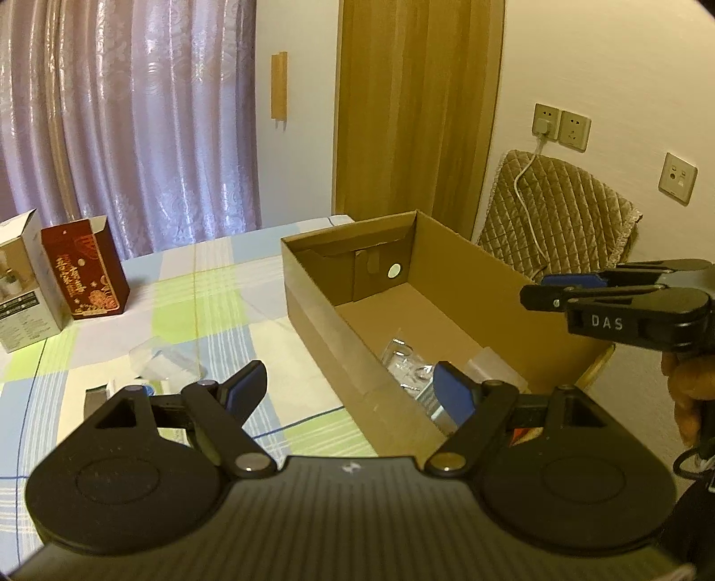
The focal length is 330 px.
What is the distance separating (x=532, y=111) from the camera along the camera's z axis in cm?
71.7

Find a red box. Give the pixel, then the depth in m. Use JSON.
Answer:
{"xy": [85, 267], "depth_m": 0.379}

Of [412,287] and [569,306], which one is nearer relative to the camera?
[569,306]

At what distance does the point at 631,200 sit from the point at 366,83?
2.146ft

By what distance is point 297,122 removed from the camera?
0.842 m

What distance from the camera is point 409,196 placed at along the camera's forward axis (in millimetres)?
846

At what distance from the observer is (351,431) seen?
330mm

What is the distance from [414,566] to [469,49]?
3.156 ft

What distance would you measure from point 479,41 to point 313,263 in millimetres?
773

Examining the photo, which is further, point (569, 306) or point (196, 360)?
point (196, 360)

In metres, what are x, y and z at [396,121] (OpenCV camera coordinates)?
(0.100, -0.383, 0.706)

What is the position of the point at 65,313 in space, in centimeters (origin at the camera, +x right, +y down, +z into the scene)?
(-49.2, 4.5, 41.3)

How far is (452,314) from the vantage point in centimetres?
47.9

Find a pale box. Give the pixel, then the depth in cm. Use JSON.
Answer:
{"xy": [494, 368], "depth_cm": 35.7}

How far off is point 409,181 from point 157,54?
114.3cm

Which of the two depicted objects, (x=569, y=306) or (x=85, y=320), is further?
(x=85, y=320)

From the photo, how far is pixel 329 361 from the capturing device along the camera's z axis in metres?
0.352

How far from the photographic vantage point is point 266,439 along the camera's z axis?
314 mm

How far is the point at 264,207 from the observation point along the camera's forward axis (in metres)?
1.386
